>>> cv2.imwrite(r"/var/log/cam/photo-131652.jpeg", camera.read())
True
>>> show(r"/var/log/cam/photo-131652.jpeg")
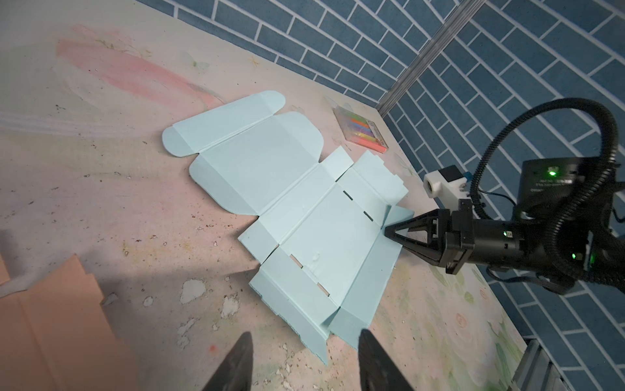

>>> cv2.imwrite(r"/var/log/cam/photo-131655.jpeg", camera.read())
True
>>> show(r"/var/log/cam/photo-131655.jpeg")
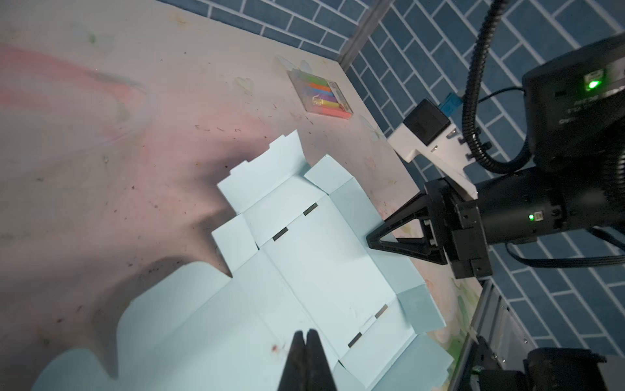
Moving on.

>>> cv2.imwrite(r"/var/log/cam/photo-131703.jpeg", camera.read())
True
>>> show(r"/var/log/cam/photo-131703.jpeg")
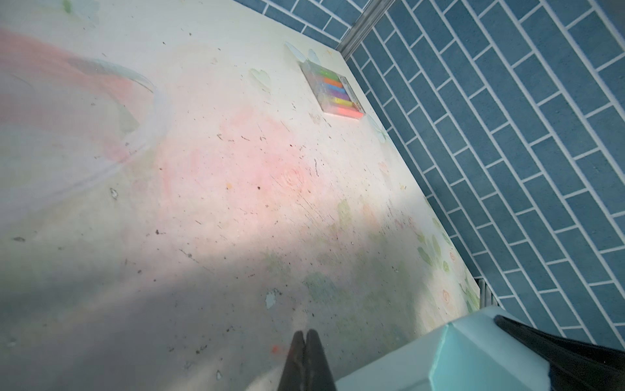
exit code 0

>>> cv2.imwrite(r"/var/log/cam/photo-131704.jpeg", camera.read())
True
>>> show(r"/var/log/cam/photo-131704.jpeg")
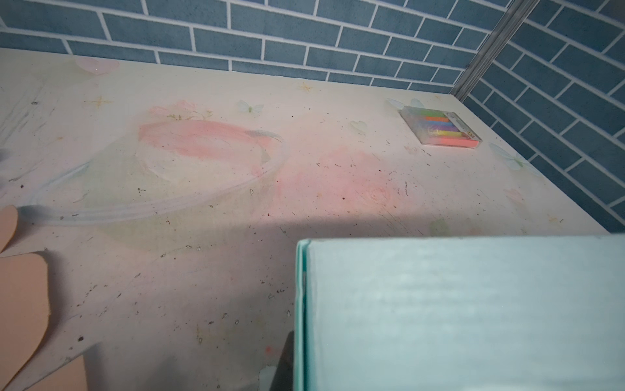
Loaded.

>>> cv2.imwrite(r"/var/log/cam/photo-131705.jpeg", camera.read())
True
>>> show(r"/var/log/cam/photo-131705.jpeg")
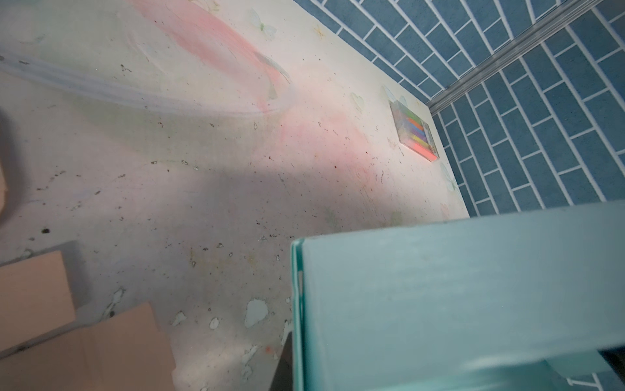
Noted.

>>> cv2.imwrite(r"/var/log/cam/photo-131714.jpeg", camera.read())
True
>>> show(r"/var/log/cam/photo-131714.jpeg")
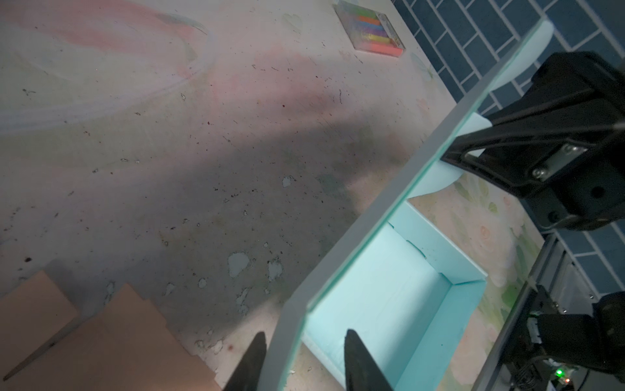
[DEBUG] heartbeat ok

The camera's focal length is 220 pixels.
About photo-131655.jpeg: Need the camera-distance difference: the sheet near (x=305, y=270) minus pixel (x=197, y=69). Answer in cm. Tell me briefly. Close to -9.0 cm.
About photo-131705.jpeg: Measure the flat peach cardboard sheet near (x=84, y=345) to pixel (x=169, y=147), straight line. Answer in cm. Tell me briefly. Somewhere around 13.1 cm.
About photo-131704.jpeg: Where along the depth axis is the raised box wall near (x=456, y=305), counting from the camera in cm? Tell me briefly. Around 5.6 cm.
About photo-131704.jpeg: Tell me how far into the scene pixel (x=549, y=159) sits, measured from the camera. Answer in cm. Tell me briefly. Roughly 50.5 cm.
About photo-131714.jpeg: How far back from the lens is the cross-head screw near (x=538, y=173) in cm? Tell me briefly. 15.2 cm.
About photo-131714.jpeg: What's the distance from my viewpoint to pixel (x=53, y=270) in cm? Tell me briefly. The depth is 14.9 cm.
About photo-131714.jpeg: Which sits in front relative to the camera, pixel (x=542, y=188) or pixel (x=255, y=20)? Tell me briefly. Pixel (x=542, y=188) is nearer the lens.
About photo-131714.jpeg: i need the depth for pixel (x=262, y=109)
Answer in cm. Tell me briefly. Maybe 27.4 cm.
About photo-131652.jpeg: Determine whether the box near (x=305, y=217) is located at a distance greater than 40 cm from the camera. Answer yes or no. No
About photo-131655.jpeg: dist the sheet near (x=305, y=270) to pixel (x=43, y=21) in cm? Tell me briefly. About 38.9 cm, straight-line.
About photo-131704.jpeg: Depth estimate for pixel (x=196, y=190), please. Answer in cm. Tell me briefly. Close to 24.5 cm.
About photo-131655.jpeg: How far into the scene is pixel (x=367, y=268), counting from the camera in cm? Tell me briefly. Maybe 26.8 cm.
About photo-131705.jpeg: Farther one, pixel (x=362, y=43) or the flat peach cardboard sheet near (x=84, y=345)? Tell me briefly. Pixel (x=362, y=43), it's more distant.
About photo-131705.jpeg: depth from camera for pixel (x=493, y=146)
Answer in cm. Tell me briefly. 61.2 cm from the camera.
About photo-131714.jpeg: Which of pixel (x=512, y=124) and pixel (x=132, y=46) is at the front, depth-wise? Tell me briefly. Pretty sure it's pixel (x=512, y=124).
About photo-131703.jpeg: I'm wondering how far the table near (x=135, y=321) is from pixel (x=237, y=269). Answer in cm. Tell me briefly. My estimate is 7.2 cm.
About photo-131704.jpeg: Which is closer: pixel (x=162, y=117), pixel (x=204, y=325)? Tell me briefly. Pixel (x=204, y=325), it seems.
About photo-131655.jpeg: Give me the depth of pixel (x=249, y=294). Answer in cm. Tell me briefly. I'd estimate 22.5 cm.
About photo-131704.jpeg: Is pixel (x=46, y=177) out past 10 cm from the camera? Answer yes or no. Yes
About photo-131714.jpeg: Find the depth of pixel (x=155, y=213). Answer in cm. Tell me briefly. Depth: 18.7 cm.
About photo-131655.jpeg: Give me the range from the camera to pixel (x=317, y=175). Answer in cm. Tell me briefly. The camera is 25.6 cm from pixel (x=317, y=175).
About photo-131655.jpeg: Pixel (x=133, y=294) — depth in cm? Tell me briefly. About 18.3 cm.
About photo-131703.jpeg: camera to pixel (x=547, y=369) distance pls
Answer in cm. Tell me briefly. About 12.4 cm.
